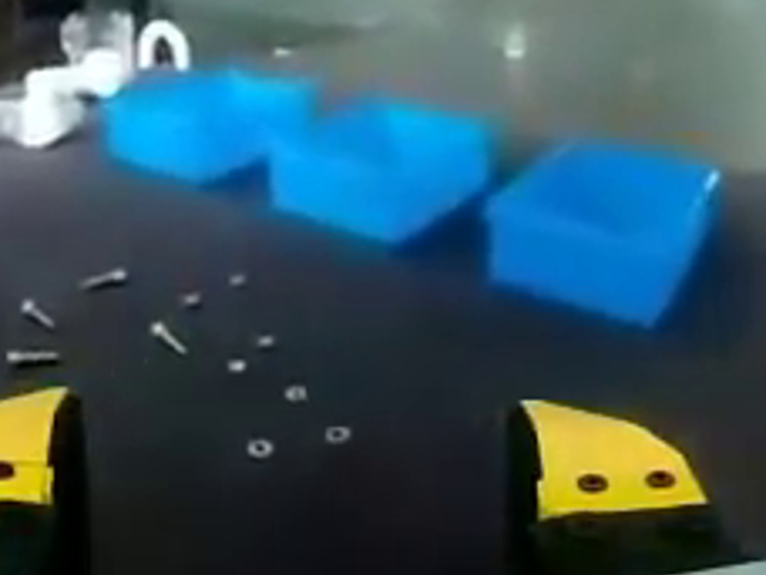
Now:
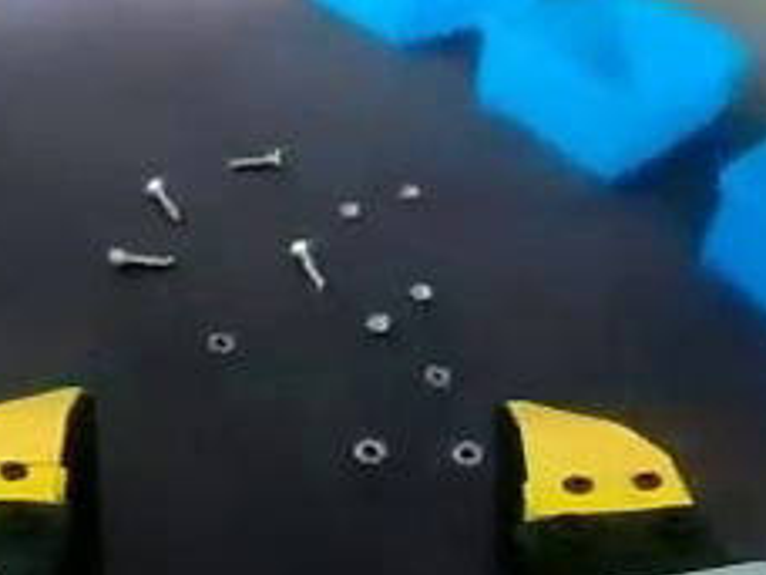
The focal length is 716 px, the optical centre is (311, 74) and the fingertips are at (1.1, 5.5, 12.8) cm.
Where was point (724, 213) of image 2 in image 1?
[498, 234]
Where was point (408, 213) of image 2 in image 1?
[238, 295]
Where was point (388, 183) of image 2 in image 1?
[217, 277]
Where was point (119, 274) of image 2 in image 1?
[17, 369]
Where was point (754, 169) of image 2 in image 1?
[517, 196]
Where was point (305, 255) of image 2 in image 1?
[164, 333]
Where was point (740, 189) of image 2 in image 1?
[507, 212]
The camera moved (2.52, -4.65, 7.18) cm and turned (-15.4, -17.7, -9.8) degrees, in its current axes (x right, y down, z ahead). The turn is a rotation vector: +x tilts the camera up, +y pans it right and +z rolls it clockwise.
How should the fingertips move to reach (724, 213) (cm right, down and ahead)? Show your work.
Same point in image 1: (498, 234)
Lens distortion: too large to triangulate
Depth by eye ≈ 28.7 cm
Right of the camera ≈ 19.1 cm
Down from the camera ≈ 6.4 cm
Offset = (right, down, depth) - fingertips = (19.1, 6.4, 28.7) - (1.1, 5.5, 12.8) = (18.0, 0.9, 15.9) cm
If I closed now, would that point be between the fingertips? no
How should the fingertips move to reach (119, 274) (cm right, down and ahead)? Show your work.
Same point in image 1: (17, 369)
Lens distortion: too large to triangulate
Depth by eye ≈ 27.3 cm
Right of the camera ≈ -7.8 cm
Down from the camera ≈ 8.1 cm
Offset = (right, down, depth) - fingertips = (-7.8, 8.1, 27.3) - (1.1, 5.5, 12.8) = (-8.9, 2.6, 14.5) cm
If I closed now, would that point be between the fingertips? no
